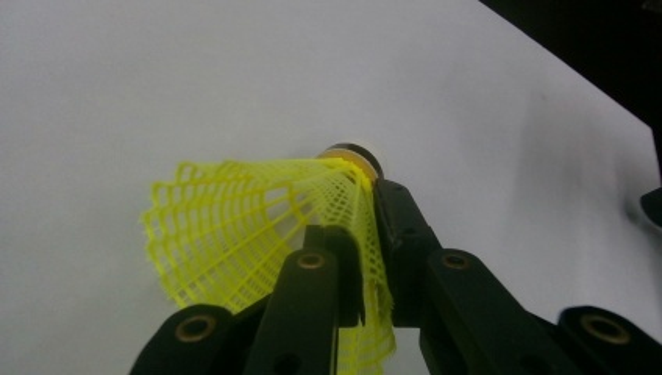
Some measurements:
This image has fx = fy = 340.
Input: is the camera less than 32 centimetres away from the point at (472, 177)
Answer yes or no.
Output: Yes.
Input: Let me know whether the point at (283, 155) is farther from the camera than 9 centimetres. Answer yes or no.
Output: Yes.
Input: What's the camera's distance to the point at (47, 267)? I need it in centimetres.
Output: 9.1 centimetres.
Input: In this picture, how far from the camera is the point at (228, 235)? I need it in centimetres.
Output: 9.4 centimetres.
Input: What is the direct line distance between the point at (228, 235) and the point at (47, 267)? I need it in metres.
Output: 0.049 metres.
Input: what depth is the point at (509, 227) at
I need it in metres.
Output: 0.169 metres.
